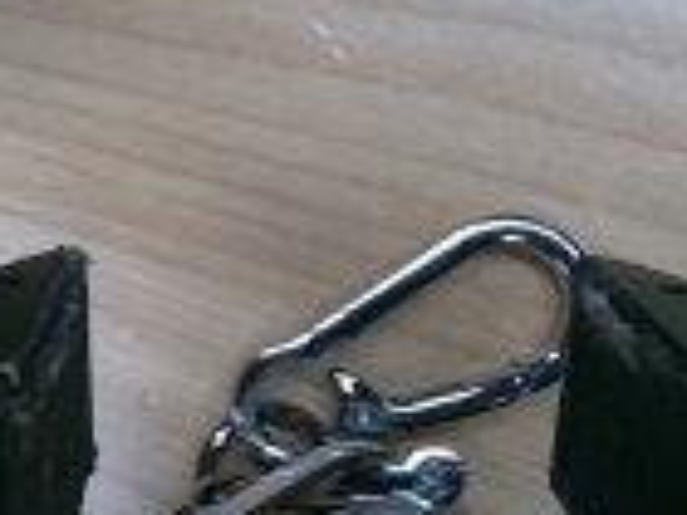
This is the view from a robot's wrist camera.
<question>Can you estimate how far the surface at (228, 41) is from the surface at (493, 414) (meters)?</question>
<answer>Roughly 0.056 m</answer>
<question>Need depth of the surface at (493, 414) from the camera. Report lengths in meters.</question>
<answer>Roughly 0.133 m</answer>
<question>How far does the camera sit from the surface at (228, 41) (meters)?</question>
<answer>Roughly 0.129 m</answer>
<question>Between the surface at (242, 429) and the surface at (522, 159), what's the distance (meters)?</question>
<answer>Roughly 0.047 m</answer>
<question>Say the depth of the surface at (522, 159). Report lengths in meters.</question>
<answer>Roughly 0.131 m</answer>
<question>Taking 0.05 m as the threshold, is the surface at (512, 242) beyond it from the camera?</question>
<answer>Yes</answer>
